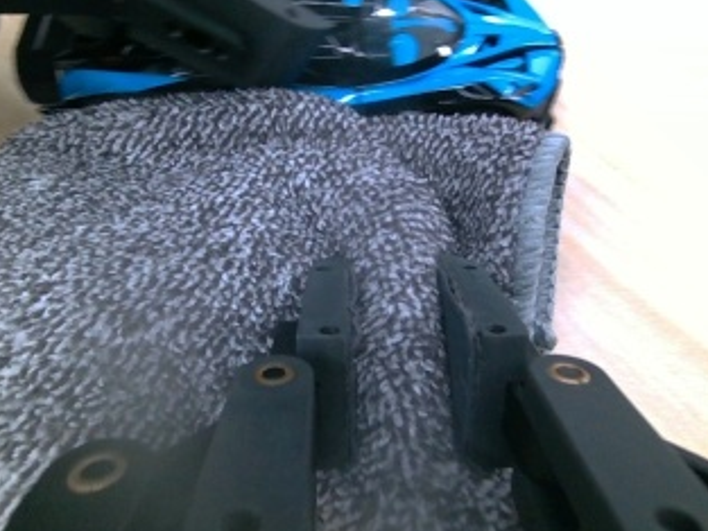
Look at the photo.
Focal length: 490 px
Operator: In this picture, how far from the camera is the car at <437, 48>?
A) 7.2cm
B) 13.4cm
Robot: B
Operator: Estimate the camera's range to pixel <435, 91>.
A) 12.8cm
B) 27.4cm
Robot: A
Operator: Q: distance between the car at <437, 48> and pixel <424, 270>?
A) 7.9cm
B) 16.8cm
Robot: A
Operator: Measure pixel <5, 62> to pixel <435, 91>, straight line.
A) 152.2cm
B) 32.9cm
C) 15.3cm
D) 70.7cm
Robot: C
